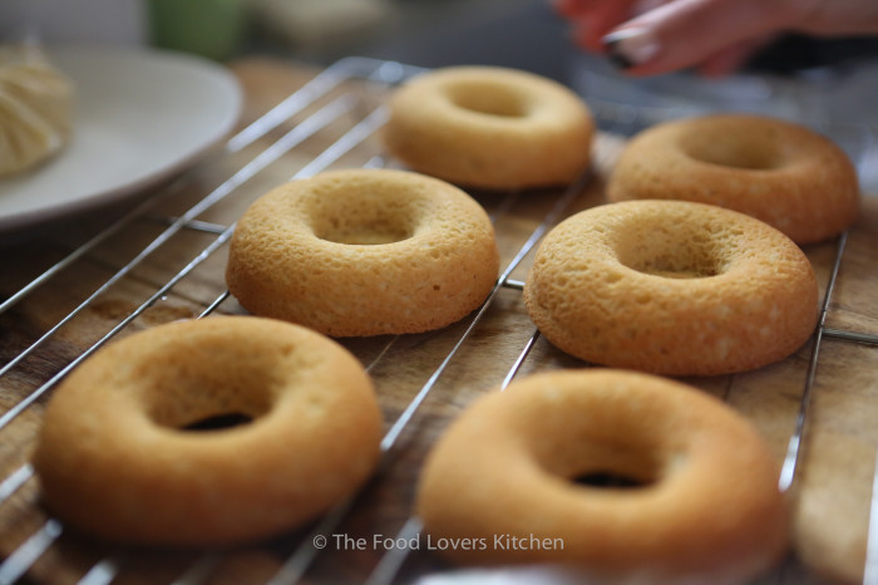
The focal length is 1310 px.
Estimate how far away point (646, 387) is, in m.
0.30
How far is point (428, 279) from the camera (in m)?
0.35
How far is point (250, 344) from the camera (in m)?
0.31
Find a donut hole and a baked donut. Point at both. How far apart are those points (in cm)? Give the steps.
Donut hole: at (210, 394), depth ≈ 31.1 cm
Baked donut: at (221, 470), depth ≈ 27.5 cm
Offset across the image ≈ 1.6 cm
Depth offset = 31.1 − 27.5 = 3.6 cm
Total distance = √(offset across the image² + depth offset²) = √(1.6² + 3.6²) = 3.9 cm
